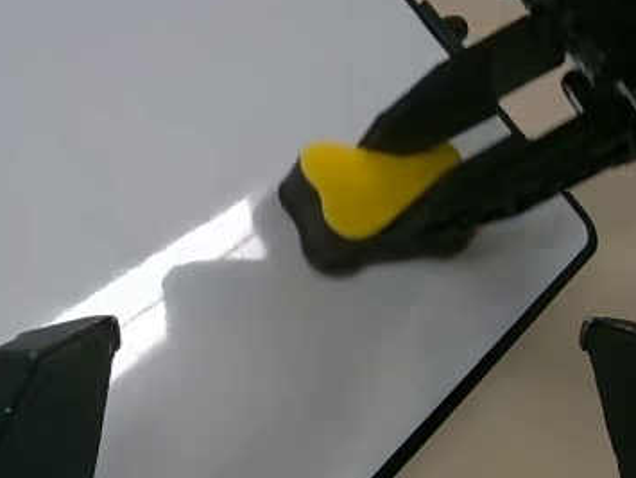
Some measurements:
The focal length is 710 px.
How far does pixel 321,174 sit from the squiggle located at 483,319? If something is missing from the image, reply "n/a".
n/a
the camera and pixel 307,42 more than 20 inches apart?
nope
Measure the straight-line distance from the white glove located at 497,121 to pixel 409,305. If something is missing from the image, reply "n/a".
n/a
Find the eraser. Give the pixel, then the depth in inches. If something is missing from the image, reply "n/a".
359,188, 8.7 inches
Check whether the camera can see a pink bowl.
nope
